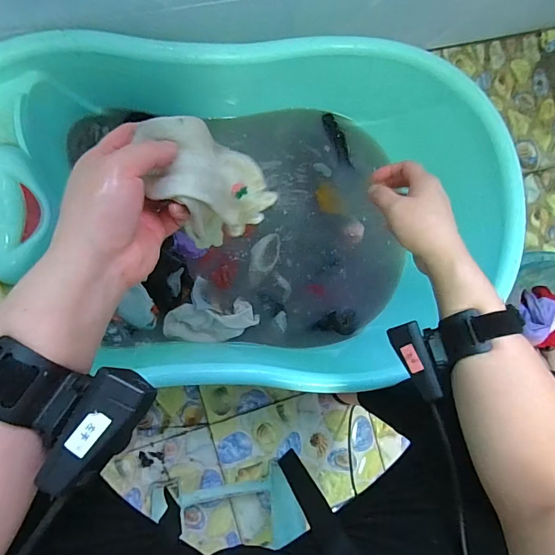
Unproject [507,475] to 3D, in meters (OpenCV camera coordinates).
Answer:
(0.160, 0.138, 0.273)

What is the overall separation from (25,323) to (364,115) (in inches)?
23.91

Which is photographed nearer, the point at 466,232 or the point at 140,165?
the point at 140,165

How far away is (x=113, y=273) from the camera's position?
238mm

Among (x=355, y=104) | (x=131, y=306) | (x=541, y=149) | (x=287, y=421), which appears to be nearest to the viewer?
(x=131, y=306)

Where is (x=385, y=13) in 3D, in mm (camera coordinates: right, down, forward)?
(177, -432, 641)

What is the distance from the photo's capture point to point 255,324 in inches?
25.12

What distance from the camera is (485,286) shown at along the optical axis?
0.316 metres

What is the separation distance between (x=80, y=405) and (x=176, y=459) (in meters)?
0.546

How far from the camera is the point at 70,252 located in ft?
0.727

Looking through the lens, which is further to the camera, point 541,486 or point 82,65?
point 82,65

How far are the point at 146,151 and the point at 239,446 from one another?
1.992ft

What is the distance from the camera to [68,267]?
22.1cm

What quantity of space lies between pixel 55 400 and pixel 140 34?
521mm

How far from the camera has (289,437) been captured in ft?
2.398

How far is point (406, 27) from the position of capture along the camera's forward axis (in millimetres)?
682

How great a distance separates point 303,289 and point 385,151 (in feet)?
0.912

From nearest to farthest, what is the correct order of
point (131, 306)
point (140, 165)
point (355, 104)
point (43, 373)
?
1. point (43, 373)
2. point (140, 165)
3. point (131, 306)
4. point (355, 104)

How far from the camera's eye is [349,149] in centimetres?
67.5

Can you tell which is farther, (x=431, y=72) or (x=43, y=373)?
(x=431, y=72)

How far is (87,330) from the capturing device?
0.231 metres

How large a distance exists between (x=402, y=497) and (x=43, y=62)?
67.2 cm

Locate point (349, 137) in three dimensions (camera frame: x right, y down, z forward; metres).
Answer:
(0.124, -0.242, 0.676)
